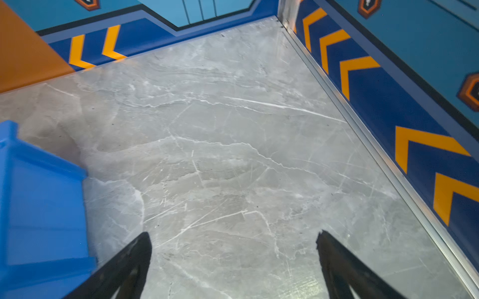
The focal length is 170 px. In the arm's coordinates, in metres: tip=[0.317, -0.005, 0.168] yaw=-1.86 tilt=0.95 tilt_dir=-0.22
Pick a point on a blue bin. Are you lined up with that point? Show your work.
Blue bin: pixel (47, 264)
Spot straight below the gripper: (243, 239)
Offset right in the image ≈ -0.205 m
Offset up in the image ≈ -0.020 m
Image right, in the arm's axes = (cos(yaw), sin(yaw)) = (cos(-1.86), sin(-1.86)) = (-0.285, -0.958)
Image up, in the arm's axes = (-sin(yaw), cos(yaw)) = (0.958, -0.285)
Move = offset right × image right + offset up × image up = -0.205 × (-0.285, -0.958) + (-0.020) × (0.958, -0.285) = (0.039, 0.202) m
New position = tip + move = (0.317, -0.005) + (0.039, 0.202) = (0.356, 0.197) m
Length of the move = √(0.039² + 0.202²) = 0.206 m
Lined up (within 0.02 m)? 0.206 ≥ 0.02, so no
